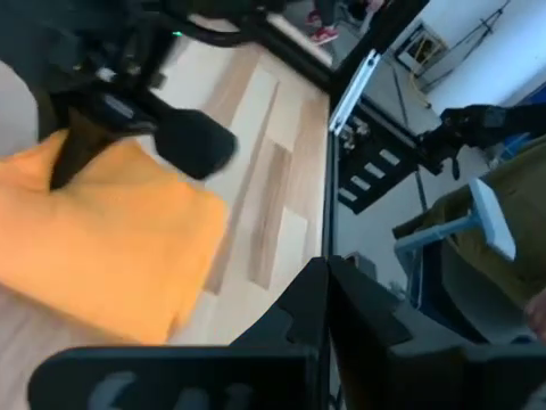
Estimate depth: the spot at x=510, y=74. Tell me briefly.
Answer:
Looking through the camera, the spot at x=510, y=74 is about 3.71 m away.
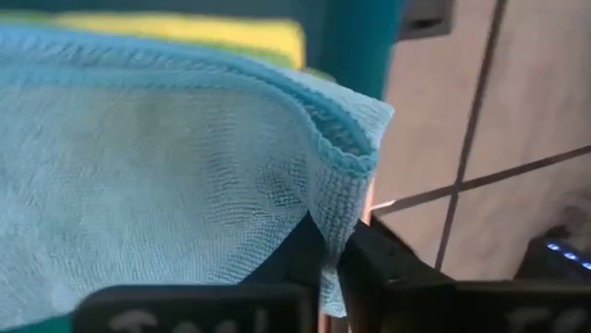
Estimate depth: the spot at x=476, y=177. Tell me briefly.
Answer:
Looking through the camera, the spot at x=476, y=177 is about 1.75 m away.
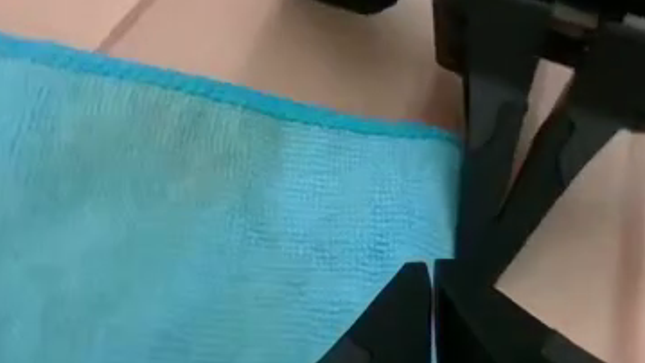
Estimate depth: the spot at x=430, y=108. Tell me briefly.
Answer:
Looking through the camera, the spot at x=430, y=108 is about 0.19 m away.
